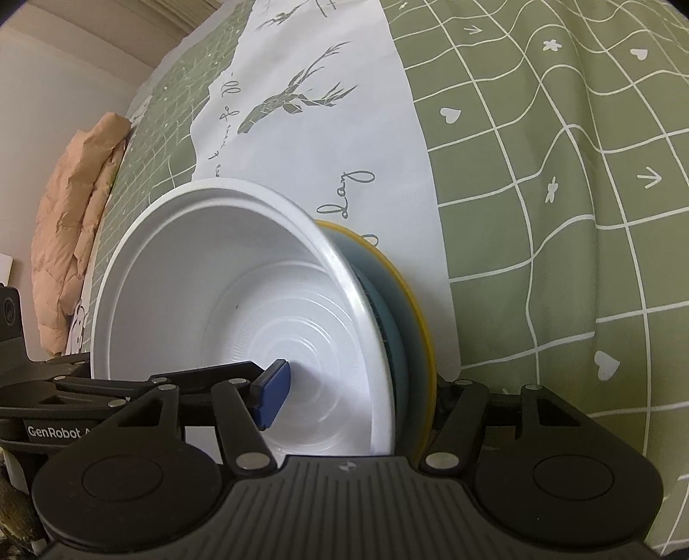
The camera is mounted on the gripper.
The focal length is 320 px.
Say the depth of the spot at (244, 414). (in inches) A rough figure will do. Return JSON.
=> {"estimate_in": 3}
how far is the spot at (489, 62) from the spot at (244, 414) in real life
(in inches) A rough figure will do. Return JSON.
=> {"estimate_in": 10}
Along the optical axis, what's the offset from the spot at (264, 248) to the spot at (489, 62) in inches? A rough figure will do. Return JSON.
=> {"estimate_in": 2}
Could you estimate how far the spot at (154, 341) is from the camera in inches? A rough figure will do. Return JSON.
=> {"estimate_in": 5}
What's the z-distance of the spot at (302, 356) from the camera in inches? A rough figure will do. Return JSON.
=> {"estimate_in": 6}
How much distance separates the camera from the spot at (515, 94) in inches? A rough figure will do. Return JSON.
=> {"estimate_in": 6}
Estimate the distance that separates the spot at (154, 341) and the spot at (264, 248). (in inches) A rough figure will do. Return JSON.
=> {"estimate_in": 3}
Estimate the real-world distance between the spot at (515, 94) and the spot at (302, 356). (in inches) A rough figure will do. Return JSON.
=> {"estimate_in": 8}
